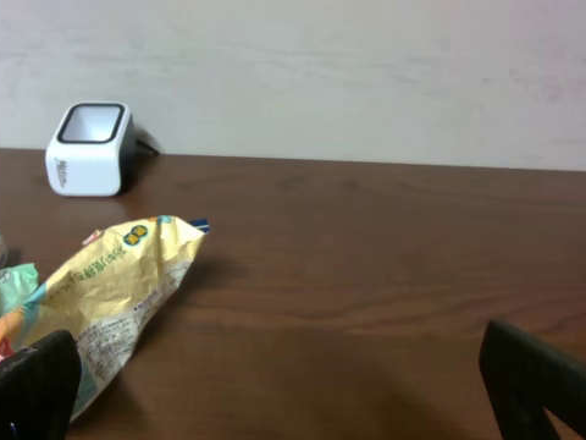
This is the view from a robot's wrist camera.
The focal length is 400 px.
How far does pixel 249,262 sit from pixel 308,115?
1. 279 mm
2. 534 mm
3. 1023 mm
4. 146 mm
1.
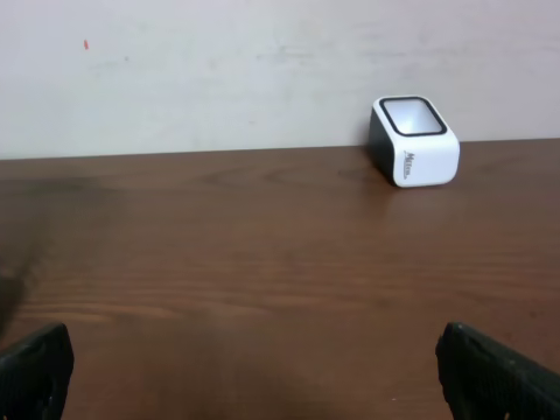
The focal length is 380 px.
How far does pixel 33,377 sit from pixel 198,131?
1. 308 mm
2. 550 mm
2.
